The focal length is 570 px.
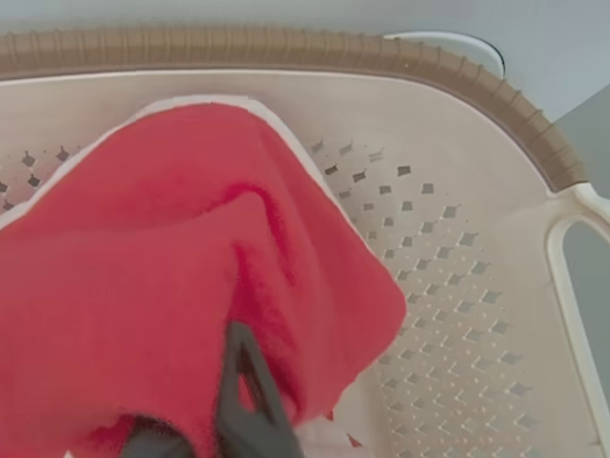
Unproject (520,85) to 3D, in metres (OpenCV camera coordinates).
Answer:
(0.092, -0.061, 0.262)

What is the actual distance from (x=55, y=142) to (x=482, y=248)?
15.7 cm

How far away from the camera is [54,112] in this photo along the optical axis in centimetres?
17.3

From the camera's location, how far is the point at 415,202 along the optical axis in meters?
0.23

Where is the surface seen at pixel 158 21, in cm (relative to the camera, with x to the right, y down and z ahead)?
(-4.4, -6.3, 17.0)

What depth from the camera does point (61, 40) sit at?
0.16 m

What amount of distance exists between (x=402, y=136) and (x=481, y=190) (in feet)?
0.11

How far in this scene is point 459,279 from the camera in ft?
0.76

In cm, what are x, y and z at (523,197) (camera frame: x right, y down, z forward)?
(7.1, -1.0, 20.1)

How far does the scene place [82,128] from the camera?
18.0 cm

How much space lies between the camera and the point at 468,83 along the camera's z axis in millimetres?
183

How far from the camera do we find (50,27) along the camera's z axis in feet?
0.53

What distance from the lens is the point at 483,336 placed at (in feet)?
0.75

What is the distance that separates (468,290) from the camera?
0.23m
